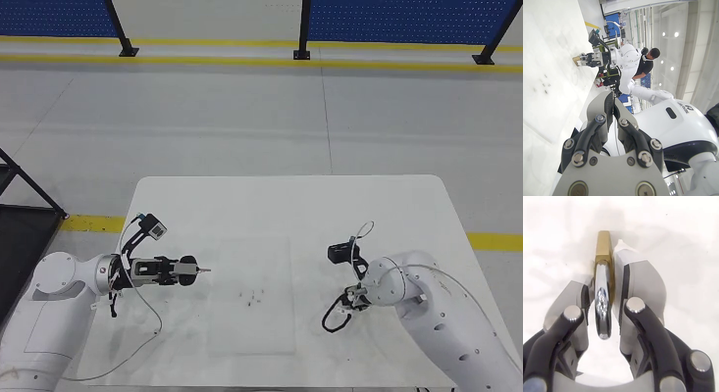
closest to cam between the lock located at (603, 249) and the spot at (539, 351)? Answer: spot at (539, 351)
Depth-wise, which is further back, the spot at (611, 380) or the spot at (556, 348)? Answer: spot at (611, 380)
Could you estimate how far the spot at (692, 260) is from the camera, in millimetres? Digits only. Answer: 131
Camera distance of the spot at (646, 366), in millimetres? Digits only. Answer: 77
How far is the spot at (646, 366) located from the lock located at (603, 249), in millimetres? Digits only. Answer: 62
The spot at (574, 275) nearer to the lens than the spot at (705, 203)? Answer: No
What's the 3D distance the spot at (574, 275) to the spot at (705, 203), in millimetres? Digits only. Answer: 105
